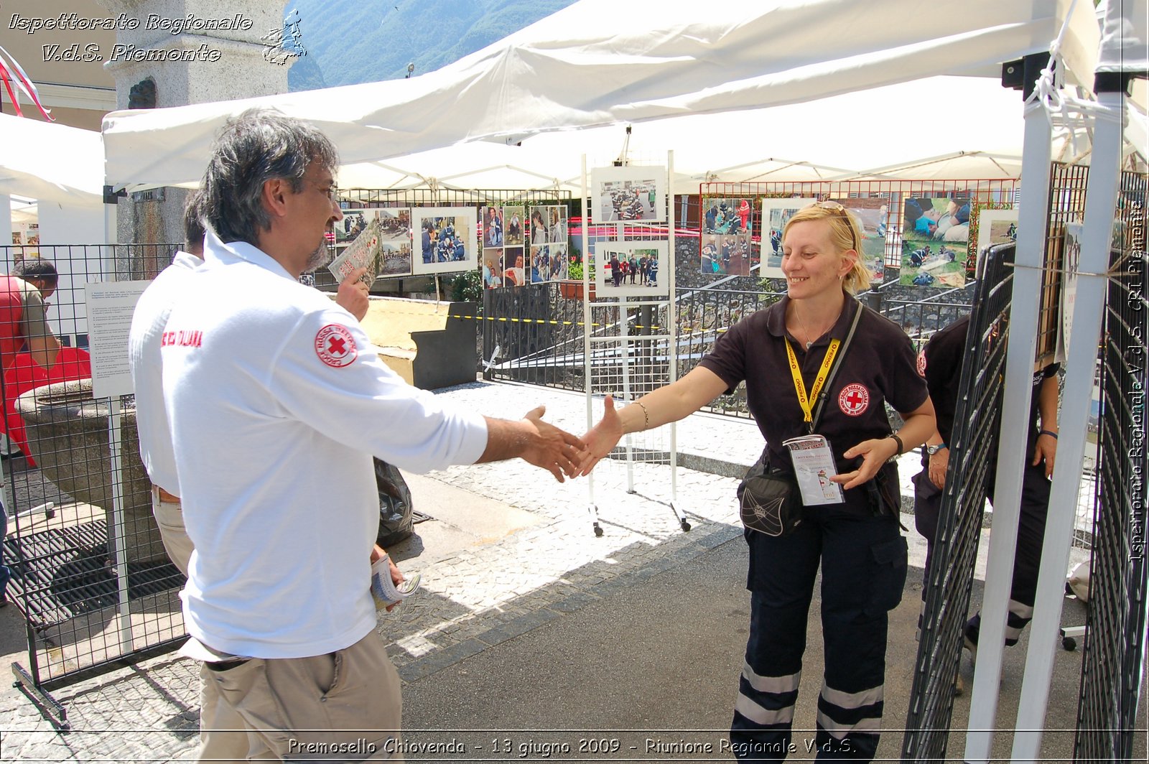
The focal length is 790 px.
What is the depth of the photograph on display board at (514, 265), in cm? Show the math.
Edges: (514, 246), (515, 285)
True size ≈ 37.5 cm
Apparent size = √((515 - 514)² + (285 - 246)²) = 39 px
Depth = focal length · true size / apparent size = 790 · 37.5 / 39 = 759.6 cm
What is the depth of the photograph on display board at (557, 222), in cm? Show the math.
Edges: (557, 205), (558, 243)
True size ≈ 36.6 cm
Apparent size = √((558 - 557)² + (243 - 205)²) = 38 px
Depth = focal length · true size / apparent size = 790 · 36.6 / 38 = 760.9 cm
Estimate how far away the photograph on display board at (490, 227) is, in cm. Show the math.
Edges: (492, 206), (492, 248)
True size ≈ 39.2 cm
Apparent size = 248 - 206 = 42 px
Depth = focal length · true size / apparent size = 790 · 39.2 / 42 = 737.3 cm
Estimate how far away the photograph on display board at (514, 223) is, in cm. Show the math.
Edges: (513, 206), (513, 246)
True size ≈ 38.4 cm
Apparent size = 246 - 206 = 40 px
Depth = focal length · true size / apparent size = 790 · 38.4 / 40 = 758.4 cm
